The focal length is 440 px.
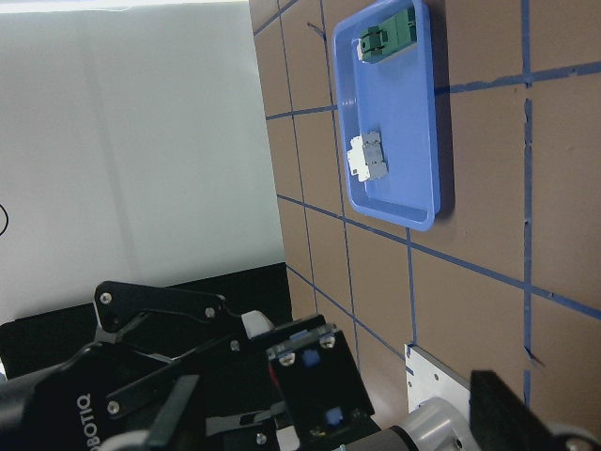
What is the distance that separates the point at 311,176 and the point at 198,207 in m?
1.34

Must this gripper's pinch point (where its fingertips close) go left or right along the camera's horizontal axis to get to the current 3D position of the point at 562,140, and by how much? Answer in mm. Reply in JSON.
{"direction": "right", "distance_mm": 251}

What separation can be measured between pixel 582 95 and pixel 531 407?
1.255ft

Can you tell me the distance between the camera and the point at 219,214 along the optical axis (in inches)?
91.72

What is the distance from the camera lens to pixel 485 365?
618mm

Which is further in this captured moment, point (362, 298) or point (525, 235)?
point (362, 298)

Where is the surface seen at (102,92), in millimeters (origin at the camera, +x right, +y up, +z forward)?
(-938, 625, 2050)

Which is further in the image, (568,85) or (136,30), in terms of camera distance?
(136,30)

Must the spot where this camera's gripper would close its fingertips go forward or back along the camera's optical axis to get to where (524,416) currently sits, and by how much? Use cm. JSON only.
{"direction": "back", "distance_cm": 4.6}

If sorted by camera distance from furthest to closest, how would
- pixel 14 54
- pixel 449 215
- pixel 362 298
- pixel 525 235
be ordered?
pixel 14 54
pixel 362 298
pixel 449 215
pixel 525 235

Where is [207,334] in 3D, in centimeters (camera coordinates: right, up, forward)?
(-4.8, -5.5, 22.0)

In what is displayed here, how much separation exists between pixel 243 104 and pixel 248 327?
2.17 metres

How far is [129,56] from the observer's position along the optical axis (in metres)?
2.06

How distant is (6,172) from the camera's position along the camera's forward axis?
198.1cm

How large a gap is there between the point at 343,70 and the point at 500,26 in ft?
1.14

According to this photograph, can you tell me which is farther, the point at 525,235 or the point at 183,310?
the point at 525,235

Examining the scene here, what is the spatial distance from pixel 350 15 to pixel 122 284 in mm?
695

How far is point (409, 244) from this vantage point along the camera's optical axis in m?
0.73

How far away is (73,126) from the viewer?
203.6cm

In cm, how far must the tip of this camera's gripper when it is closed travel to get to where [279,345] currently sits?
5.0

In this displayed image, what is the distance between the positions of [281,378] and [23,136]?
224.1cm

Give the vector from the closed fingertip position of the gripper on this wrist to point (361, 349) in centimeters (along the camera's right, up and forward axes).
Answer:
(12.4, -22.8, 84.9)

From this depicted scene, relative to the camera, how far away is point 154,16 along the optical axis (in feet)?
6.76

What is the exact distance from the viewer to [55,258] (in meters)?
2.12

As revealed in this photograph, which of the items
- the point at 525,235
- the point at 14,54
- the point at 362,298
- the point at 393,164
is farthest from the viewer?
the point at 14,54

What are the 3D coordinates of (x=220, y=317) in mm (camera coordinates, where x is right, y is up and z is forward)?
(-42, -46, 222)

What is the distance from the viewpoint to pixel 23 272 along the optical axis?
2081mm
